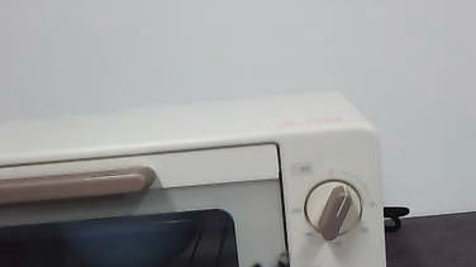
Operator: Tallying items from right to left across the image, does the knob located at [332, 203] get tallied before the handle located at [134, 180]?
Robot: yes
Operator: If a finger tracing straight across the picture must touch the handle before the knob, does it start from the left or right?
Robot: left
